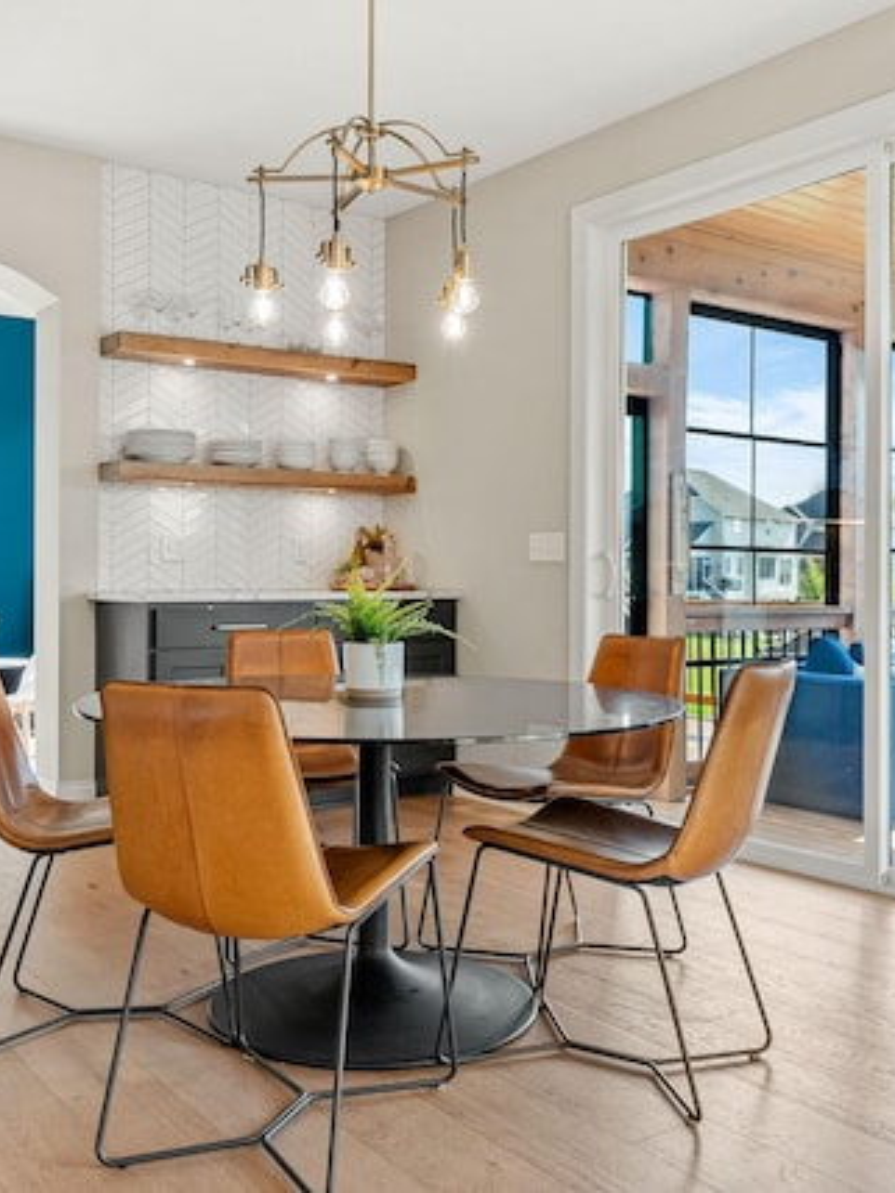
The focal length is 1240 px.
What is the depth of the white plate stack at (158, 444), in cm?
524.6
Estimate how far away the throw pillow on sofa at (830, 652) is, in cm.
410.5
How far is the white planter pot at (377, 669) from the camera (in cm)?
287.5
